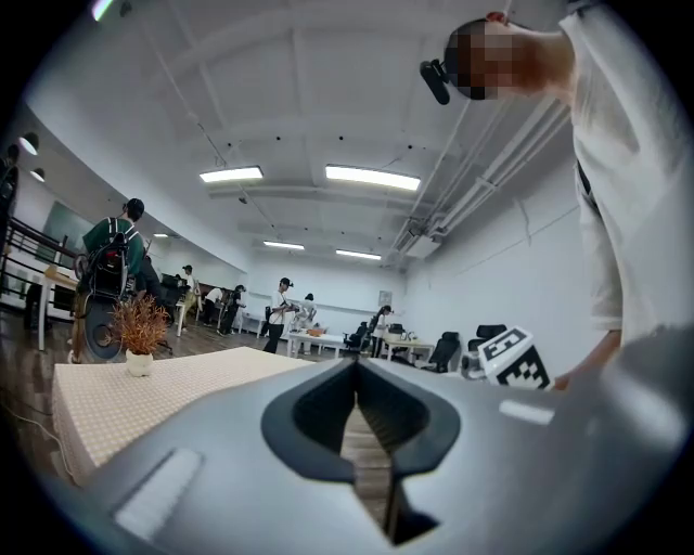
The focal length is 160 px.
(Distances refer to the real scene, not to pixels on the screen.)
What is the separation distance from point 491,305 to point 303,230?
4.60m

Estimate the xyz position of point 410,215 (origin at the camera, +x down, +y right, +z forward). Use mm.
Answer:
(-1051, 1022, 2600)

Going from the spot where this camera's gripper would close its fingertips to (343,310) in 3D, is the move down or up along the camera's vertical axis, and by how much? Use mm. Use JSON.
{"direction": "down", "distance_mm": 1034}

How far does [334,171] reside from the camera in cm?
180.6

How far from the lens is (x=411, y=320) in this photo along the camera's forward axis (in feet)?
14.78

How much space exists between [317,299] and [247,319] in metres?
2.47

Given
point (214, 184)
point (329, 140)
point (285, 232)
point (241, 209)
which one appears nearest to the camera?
point (329, 140)

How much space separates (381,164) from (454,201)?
1.61m

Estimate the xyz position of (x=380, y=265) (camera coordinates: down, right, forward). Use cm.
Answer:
(-39.5, 99.9, 543.4)

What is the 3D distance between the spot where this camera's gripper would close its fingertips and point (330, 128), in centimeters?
288.0

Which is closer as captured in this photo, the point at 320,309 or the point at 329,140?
the point at 329,140

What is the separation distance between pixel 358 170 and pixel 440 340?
299.4cm

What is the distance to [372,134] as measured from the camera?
1.94m

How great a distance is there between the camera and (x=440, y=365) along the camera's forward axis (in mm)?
2159

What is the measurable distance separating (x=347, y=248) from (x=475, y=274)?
3.31 metres

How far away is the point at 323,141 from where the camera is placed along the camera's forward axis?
83.29 inches

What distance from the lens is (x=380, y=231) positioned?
4.11m

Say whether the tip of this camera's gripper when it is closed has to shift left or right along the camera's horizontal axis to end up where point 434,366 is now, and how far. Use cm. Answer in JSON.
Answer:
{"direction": "right", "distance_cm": 122.0}

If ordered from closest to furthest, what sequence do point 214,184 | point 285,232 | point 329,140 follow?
point 329,140 → point 214,184 → point 285,232

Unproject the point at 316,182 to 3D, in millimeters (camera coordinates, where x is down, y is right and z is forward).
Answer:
(-1879, -682, 2963)

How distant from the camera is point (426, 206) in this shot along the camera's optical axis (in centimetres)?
294.2

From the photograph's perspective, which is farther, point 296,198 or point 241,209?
point 241,209

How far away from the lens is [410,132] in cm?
179.5

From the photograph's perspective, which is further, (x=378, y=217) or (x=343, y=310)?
(x=343, y=310)

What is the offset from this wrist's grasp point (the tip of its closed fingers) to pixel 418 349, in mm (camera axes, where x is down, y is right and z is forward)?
(1720, 1634, 3511)

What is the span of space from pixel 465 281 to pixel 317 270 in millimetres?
4192

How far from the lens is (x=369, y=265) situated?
5.49m
